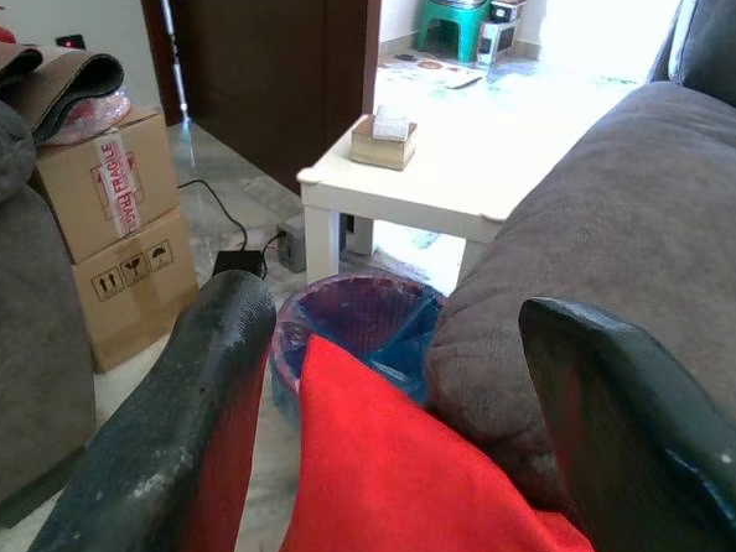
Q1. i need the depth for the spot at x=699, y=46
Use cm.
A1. 63.2 cm

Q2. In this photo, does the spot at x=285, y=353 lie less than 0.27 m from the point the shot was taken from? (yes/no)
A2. No

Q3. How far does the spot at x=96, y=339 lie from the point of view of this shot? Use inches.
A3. 33.7 in

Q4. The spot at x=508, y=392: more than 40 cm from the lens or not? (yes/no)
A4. No

